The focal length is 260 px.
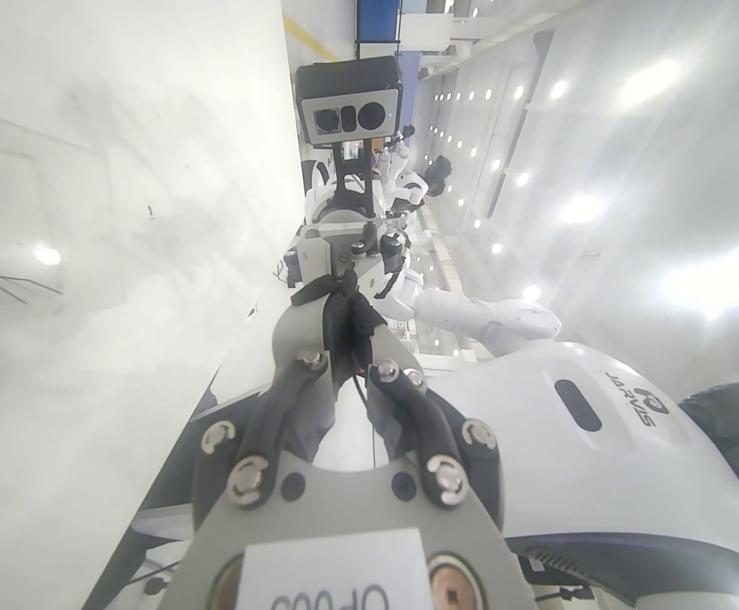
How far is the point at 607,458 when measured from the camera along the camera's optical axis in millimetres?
283

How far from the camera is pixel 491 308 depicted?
0.550m

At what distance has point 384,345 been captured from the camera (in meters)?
0.105

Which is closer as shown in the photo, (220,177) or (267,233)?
(220,177)

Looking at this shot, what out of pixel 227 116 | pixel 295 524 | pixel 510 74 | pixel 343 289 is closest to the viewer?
pixel 295 524

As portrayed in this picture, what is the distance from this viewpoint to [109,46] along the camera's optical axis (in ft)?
0.642

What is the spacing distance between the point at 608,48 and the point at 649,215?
2.492 m

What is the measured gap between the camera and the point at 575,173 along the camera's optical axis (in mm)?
4089

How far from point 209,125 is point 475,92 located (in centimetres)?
736.7

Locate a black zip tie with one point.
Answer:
(359, 387)

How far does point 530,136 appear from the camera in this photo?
190.15 inches

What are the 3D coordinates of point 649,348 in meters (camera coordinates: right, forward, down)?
(3.812, 3.340, 0.585)

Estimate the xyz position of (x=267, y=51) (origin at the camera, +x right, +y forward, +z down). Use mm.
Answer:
(-151, 442, -432)

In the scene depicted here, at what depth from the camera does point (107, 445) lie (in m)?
0.208

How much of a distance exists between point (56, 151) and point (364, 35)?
21.016 ft

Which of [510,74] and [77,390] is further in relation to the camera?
[510,74]

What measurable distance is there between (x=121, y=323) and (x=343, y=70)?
0.830 feet

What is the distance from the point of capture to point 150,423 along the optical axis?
248 mm
